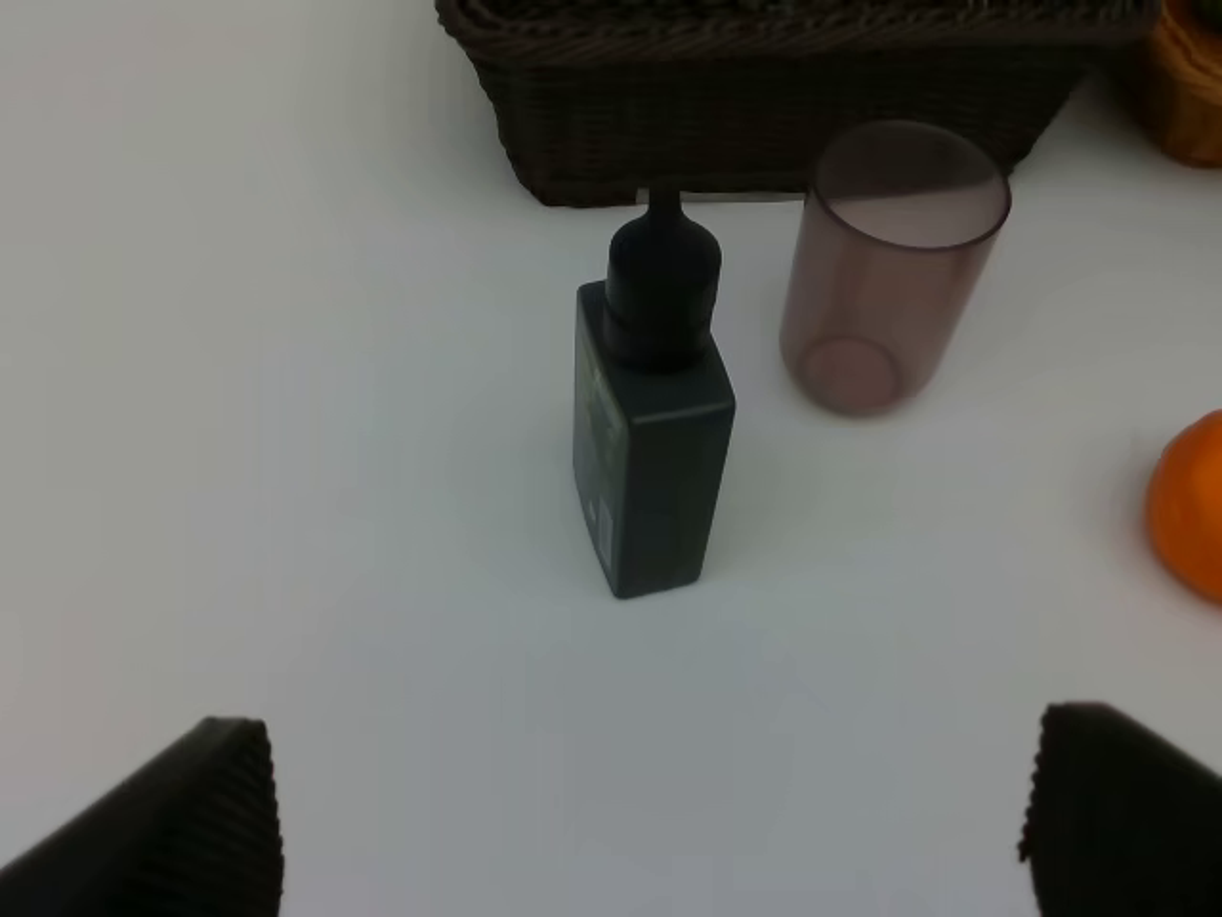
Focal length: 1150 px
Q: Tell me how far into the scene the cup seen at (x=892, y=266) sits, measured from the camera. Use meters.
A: 0.389
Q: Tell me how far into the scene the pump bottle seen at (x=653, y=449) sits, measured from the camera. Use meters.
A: 0.342
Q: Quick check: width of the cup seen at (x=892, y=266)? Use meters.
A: 0.065
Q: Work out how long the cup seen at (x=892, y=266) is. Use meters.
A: 0.112
